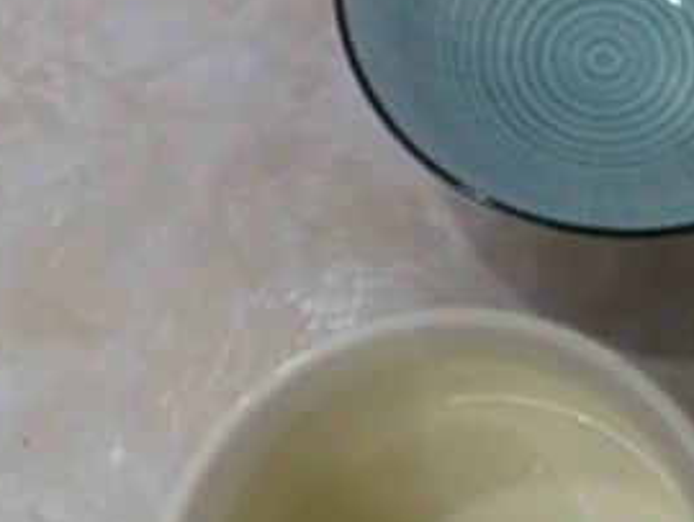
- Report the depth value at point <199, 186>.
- 30.6 cm, roughly.
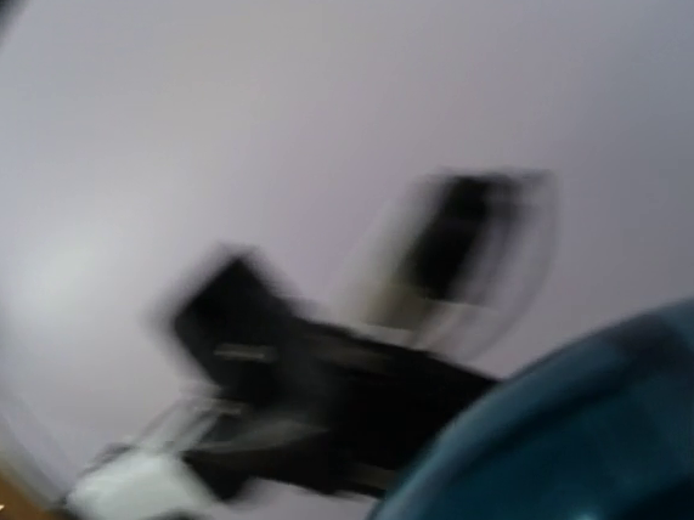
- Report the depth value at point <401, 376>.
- 25.3 cm, roughly.
